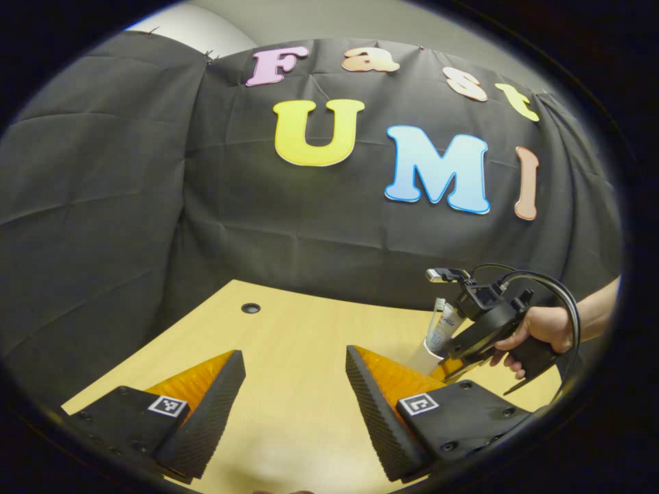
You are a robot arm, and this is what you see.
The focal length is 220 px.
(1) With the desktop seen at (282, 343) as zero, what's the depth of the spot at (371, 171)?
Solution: 24.3 cm
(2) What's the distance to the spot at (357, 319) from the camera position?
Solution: 65.9 cm
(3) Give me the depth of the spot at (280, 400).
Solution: 31.2 cm
